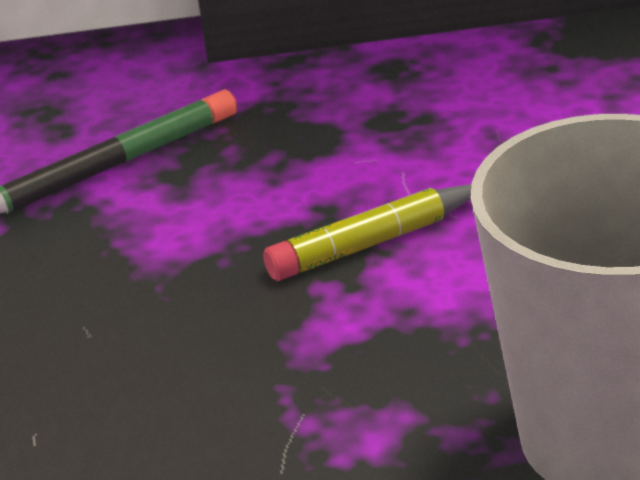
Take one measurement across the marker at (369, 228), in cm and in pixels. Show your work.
Real size ≈ 1.2 cm
Opposite edges: (363, 212), (375, 244)
Apparent size = √((375 − 363)² + (244 − 212)²) = 34 px
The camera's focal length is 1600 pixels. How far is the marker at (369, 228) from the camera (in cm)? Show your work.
Distance = focal length × real size / apparent size = 1600 × 1.2 / 34 = 56.5 cm
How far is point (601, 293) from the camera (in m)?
0.393
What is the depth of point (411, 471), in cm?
46.5
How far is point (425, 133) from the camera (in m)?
0.614
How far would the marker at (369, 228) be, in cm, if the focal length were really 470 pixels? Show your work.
Distance = focal length × real size / apparent size = 470 × 1.2 / 34 = 16.6 cm
